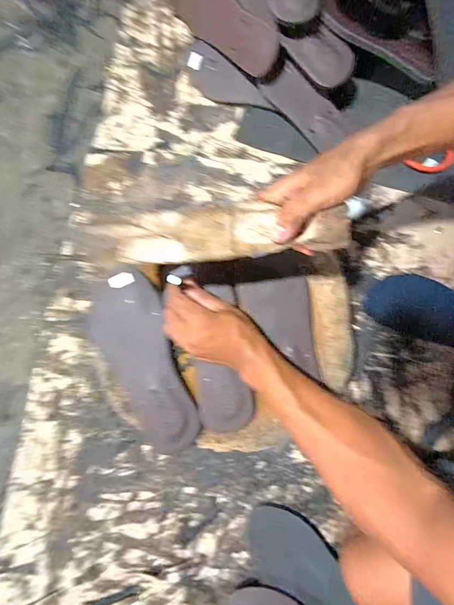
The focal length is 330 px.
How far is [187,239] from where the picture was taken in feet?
1.105

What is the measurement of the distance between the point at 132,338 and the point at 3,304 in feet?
0.917

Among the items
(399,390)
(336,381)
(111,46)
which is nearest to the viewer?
(336,381)

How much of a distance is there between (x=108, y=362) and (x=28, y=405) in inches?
7.80

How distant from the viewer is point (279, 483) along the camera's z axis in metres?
0.531

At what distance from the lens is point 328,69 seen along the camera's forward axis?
1.528 feet

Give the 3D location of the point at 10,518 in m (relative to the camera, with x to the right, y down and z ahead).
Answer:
(-0.309, 0.308, 0.569)

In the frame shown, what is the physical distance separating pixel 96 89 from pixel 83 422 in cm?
57.1

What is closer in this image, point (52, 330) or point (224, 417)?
point (224, 417)

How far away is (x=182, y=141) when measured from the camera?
56.5cm

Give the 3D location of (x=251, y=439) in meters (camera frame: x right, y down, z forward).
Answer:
(0.038, 0.175, 0.463)

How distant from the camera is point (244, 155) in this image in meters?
0.554

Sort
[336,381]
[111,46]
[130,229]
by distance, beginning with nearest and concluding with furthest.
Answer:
[130,229] → [336,381] → [111,46]

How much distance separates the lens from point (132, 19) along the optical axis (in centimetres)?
58.2

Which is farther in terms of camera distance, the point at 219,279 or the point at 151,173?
the point at 151,173

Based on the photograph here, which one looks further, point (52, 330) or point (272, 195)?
point (52, 330)

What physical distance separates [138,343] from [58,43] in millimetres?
595

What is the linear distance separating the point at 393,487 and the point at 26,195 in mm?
678

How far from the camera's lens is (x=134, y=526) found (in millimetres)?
551

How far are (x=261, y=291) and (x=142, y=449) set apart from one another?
309 mm

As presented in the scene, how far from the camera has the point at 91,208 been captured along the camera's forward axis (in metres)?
0.565

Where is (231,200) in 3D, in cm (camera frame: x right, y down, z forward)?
(1.4, -18.2, 55.8)

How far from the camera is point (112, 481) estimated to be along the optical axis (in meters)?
0.555
